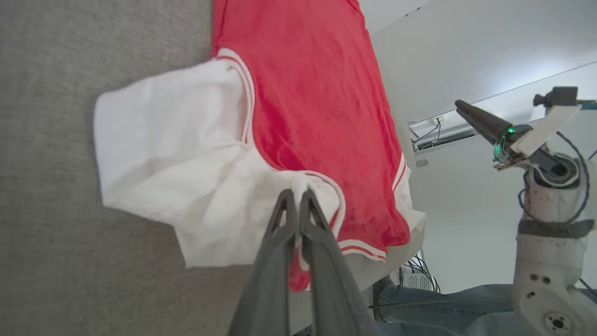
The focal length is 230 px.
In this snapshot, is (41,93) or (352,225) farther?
(352,225)

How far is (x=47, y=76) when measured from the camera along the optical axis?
0.08m

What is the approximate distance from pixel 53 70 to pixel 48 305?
9.0 cm

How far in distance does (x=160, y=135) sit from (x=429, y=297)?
0.88m

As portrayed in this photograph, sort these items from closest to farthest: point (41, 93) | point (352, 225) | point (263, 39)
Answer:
point (41, 93), point (263, 39), point (352, 225)

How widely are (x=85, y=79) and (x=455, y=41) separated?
1064mm

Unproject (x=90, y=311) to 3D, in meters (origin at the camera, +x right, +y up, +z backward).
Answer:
(-0.084, -0.062, -0.089)

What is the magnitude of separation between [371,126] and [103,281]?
0.30 meters

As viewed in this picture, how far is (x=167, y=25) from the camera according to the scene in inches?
4.76

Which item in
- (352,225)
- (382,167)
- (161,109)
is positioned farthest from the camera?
(382,167)

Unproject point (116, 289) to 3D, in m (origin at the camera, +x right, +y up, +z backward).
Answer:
(-0.078, -0.055, -0.096)

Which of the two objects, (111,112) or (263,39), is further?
(263,39)

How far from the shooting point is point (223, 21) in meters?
0.15

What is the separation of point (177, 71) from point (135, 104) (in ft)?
0.09

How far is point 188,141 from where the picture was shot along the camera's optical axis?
11.6cm

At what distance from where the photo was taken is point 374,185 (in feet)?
0.93

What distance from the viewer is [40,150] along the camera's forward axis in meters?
0.08

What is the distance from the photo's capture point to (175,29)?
0.12m

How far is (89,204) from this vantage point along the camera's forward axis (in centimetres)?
9.1

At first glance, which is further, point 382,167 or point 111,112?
point 382,167

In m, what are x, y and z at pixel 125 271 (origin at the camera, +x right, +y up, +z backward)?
(-0.076, -0.049, -0.099)

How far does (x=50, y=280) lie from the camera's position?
0.08 metres
